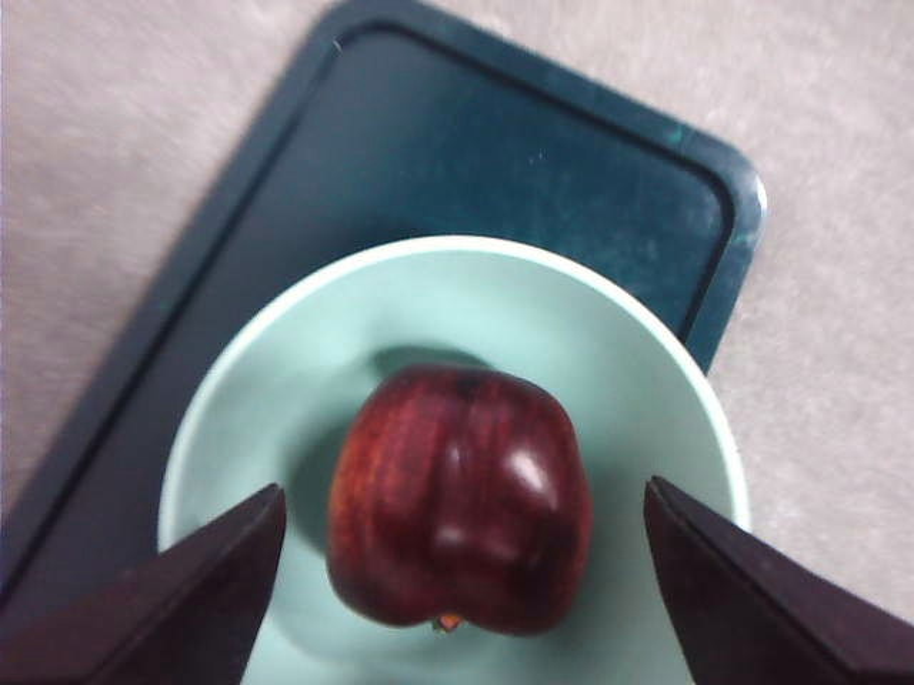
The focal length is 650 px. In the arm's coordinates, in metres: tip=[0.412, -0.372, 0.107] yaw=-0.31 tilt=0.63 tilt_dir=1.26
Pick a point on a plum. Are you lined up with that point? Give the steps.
Plum: pixel (460, 501)
Going straight down, the gripper lands at: (473, 502)
Gap right in the image: about -0.002 m
Gap up in the image: about 0.000 m
Image right, in the arm's axes = (cos(yaw), sin(yaw)) = (cos(-0.31), sin(-0.31)) = (0.952, -0.305)
Image up, in the arm's axes = (-sin(yaw), cos(yaw)) = (0.305, 0.952)
Move = gap right * image right + gap up * image up = -0.002 * (0.952, -0.305) + 0.000 * (0.305, 0.952) = (-0.002, 0.001) m
Target = tip + move = (0.412, -0.372) + (-0.002, 0.001) = (0.410, -0.371) m
Distance to move = sqrt((-0.002)^2 + 0.001^2) = 0.002 m
Lined up (within 0.02 m)? 0.002 < 0.02, so yes
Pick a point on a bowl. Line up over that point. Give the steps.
Bowl: pixel (244, 413)
Going straight down, the gripper lands at: (473, 502)
Gap right in the image: about -0.055 m
Gap up in the image: about 0.022 m
Image right, in the arm's axes = (cos(yaw), sin(yaw)) = (cos(-0.31), sin(-0.31)) = (0.952, -0.305)
Image up, in the arm's axes = (-sin(yaw), cos(yaw)) = (0.305, 0.952)
Move = gap right * image right + gap up * image up = -0.055 * (0.952, -0.305) + 0.022 * (0.305, 0.952) = (-0.046, 0.038) m
Target = tip + move = (0.412, -0.372) + (-0.046, 0.038) = (0.366, -0.334) m
Distance to move = sqrt((-0.046)^2 + 0.038^2) = 0.060 m
Lined up already (within 0.02 m)? 0.060 >= 0.02, so no
